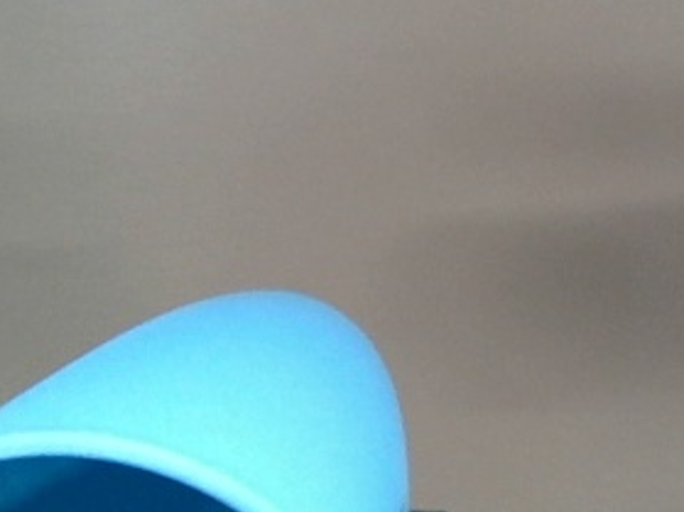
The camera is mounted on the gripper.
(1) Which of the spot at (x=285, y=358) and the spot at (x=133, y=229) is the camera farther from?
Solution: the spot at (x=133, y=229)
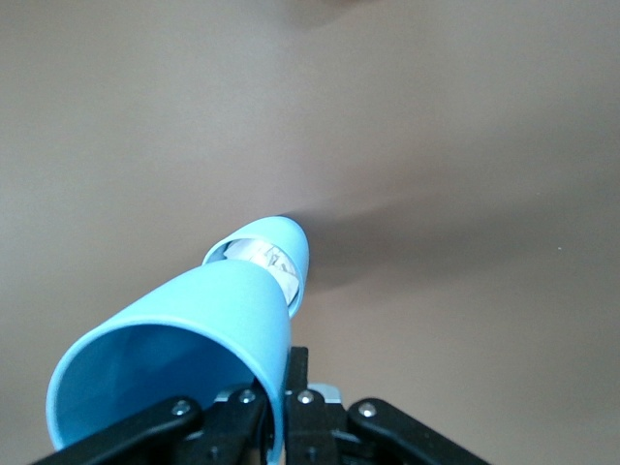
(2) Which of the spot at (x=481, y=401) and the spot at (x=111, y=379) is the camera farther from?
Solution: the spot at (x=481, y=401)
